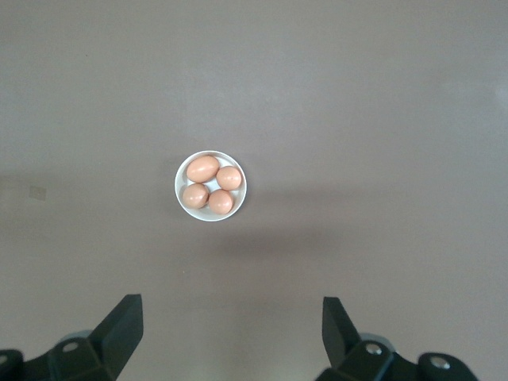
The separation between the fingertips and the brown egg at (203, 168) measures 0.369 m.
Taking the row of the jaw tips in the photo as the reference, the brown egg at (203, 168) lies above it.
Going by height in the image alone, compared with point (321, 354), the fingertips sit higher.
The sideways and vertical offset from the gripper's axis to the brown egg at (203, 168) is 0.073 m left and 0.057 m up.
